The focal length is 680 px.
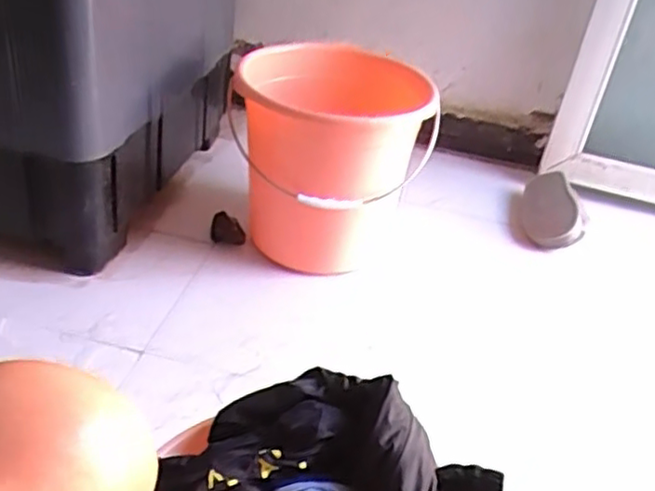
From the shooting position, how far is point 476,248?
4.460 ft

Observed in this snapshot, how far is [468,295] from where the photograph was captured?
53.02 inches

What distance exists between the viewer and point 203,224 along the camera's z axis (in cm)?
132.1

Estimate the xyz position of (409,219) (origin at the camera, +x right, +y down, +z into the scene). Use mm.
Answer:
(157, -49, 1305)

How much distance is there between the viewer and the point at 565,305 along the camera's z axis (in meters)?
1.37

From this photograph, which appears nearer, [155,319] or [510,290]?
[155,319]

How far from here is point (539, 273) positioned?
1384 mm

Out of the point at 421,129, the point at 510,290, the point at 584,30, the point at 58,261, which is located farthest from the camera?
the point at 510,290

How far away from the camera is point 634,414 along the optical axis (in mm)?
1318

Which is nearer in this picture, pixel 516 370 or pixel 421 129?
pixel 421 129

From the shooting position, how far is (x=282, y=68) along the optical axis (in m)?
1.12

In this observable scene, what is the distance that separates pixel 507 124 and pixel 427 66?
0.24m

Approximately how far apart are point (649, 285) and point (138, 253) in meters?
1.00

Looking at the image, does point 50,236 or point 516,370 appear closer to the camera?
point 50,236

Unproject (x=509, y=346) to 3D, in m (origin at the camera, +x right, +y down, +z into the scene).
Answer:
(0.358, 0.199, 1.343)

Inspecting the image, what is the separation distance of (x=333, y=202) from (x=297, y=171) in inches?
3.73

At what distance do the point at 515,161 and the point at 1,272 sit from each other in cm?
108.5

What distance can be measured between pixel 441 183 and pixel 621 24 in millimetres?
423

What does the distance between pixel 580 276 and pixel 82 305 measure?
953 mm

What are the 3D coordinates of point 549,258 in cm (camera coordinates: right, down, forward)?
(45.1, 2.7, 138.8)

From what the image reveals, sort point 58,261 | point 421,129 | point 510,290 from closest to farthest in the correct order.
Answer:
point 421,129, point 58,261, point 510,290

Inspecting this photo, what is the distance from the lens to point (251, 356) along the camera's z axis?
0.99 m

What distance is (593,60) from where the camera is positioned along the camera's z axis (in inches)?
50.10
